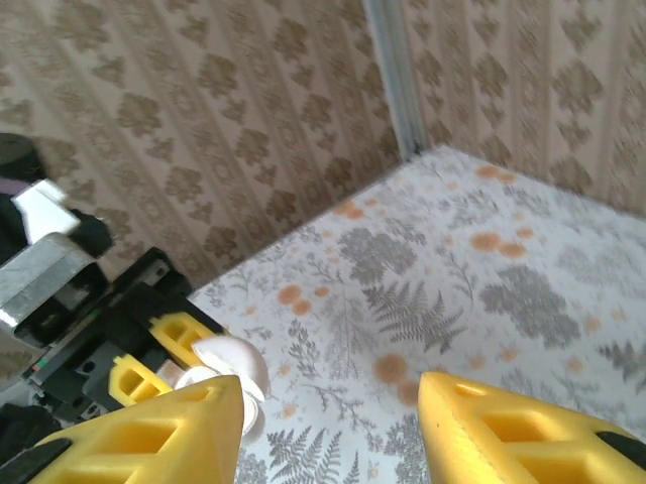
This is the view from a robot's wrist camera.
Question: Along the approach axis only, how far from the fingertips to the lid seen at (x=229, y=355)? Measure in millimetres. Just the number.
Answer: 78

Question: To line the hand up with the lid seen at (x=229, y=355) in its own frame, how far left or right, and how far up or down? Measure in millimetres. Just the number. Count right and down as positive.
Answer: (-47, 57)

